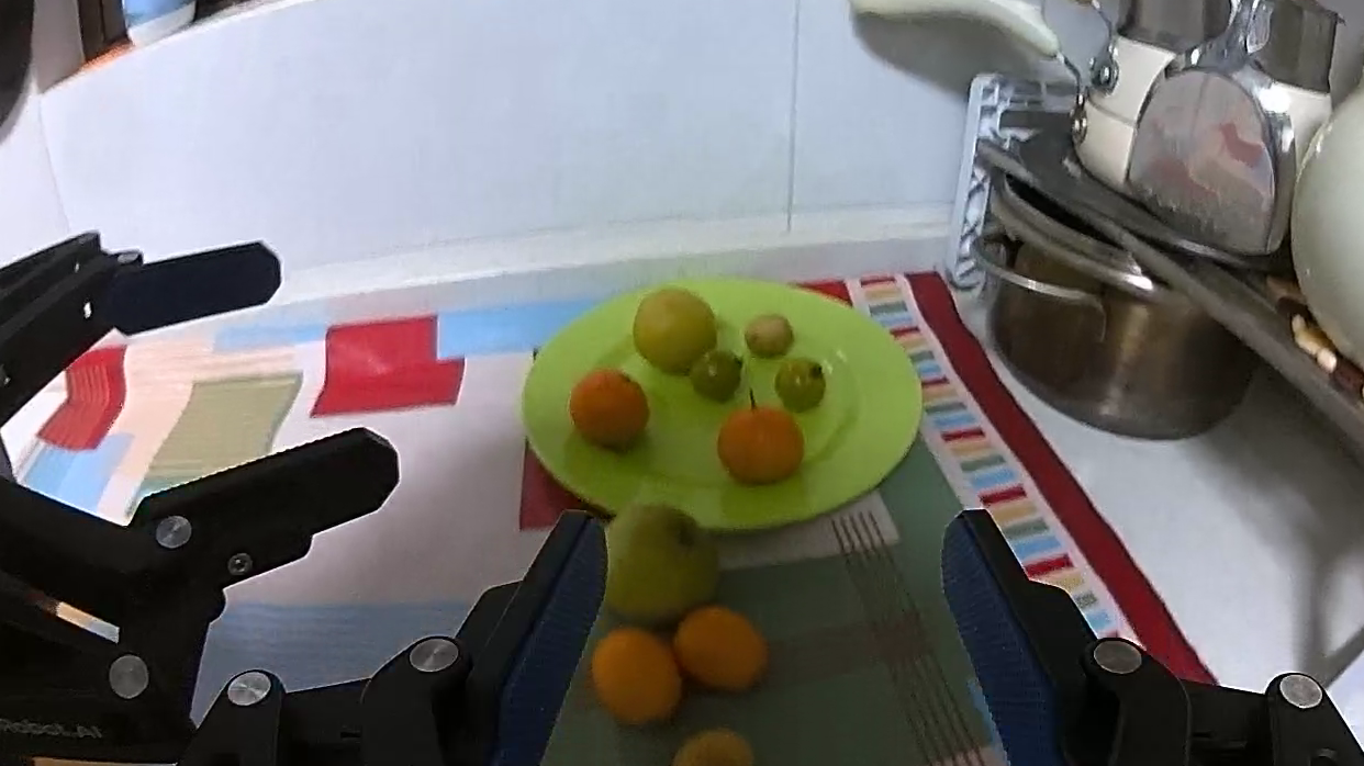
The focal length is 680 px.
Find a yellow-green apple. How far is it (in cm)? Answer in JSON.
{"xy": [674, 328], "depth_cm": 37.9}
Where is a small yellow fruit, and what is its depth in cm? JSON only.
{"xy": [711, 765], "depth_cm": 19.0}
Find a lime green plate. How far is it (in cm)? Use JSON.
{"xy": [874, 441], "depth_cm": 34.0}
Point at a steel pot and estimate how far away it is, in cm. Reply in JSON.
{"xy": [1106, 352], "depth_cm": 34.6}
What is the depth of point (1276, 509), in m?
0.31
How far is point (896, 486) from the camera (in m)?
0.33
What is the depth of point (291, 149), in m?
0.35
